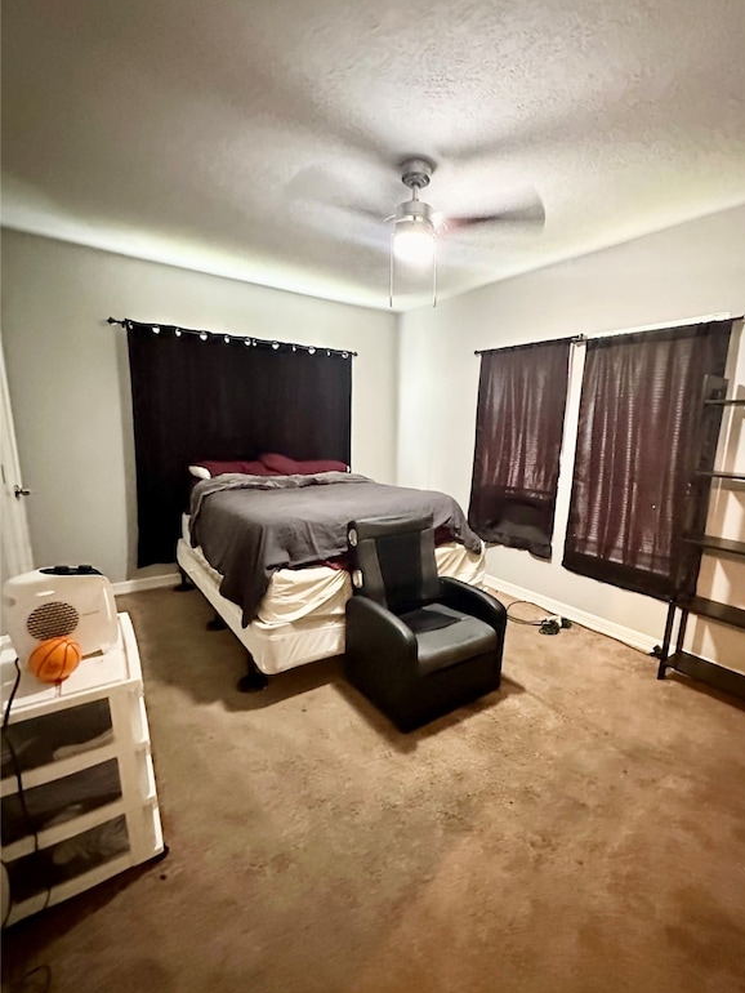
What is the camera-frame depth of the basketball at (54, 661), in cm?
123.9
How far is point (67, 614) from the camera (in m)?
1.29
